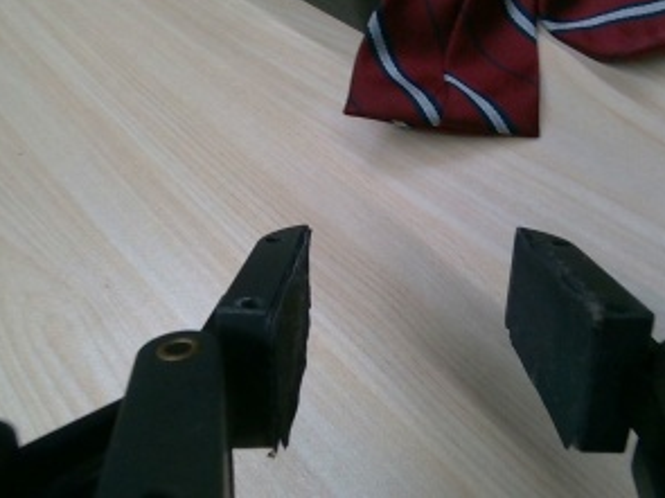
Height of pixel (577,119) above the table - 0 millimetres
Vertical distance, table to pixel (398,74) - 17 millimetres
